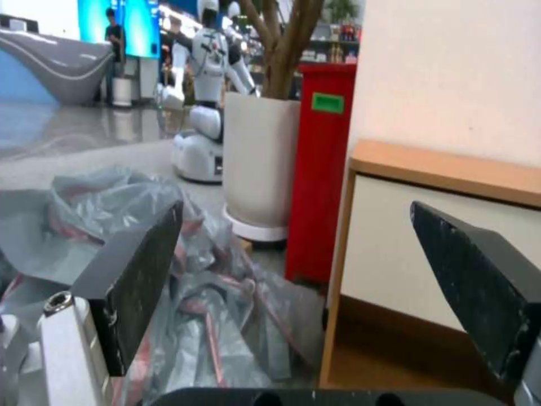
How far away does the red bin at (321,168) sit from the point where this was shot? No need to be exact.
91 cm
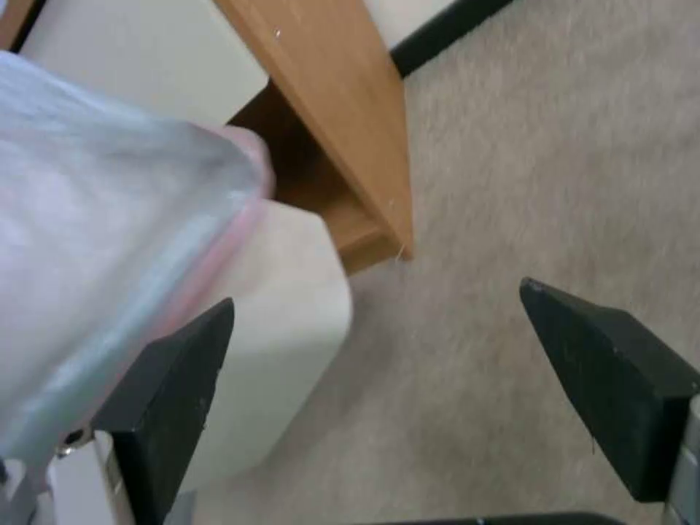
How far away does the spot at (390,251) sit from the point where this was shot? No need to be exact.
56 cm
